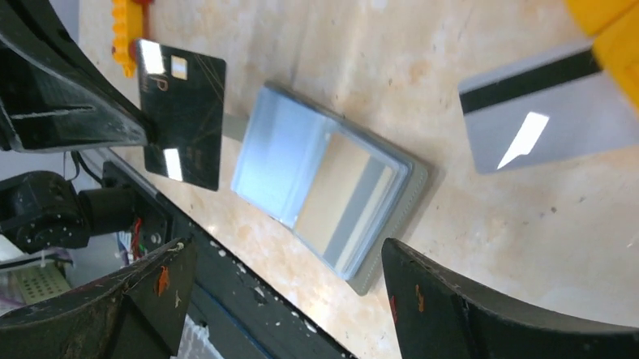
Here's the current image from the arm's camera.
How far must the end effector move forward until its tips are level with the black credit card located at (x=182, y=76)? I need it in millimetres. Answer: 93 millimeters
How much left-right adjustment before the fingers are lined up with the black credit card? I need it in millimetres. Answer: Left 58 millimeters
